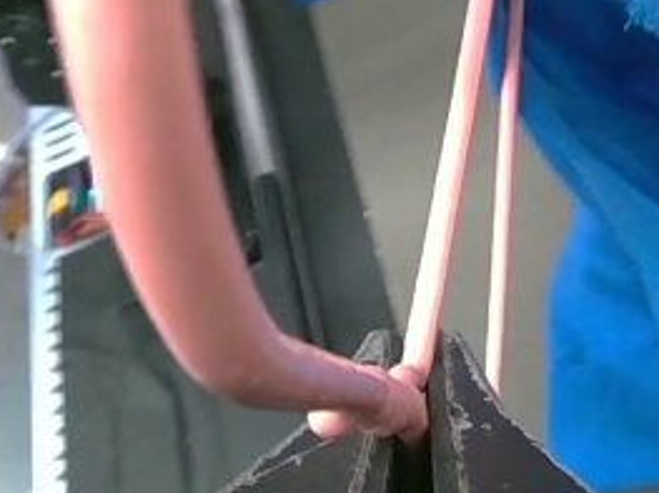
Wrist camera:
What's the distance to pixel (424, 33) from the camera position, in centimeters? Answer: About 48.3 centimeters
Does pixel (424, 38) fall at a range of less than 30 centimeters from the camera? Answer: Nope
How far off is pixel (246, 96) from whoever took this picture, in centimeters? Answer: About 50.2 centimeters
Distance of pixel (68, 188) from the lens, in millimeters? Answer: About 522 millimeters
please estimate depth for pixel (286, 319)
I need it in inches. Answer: About 16.7 inches
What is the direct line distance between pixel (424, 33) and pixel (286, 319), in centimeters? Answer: About 16.2 centimeters
